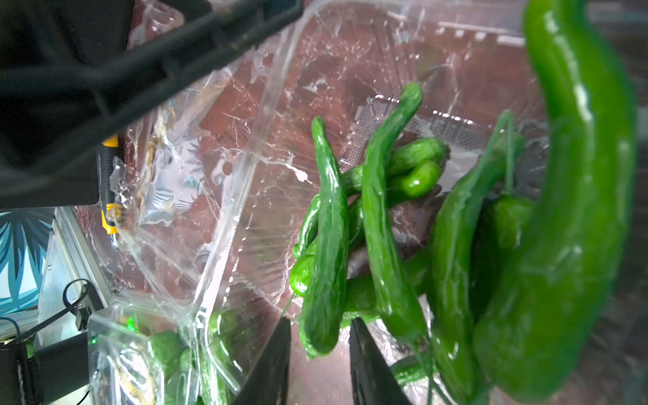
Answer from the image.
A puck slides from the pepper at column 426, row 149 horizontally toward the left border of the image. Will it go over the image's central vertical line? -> yes
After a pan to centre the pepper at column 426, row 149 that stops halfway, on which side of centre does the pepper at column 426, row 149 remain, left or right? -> right
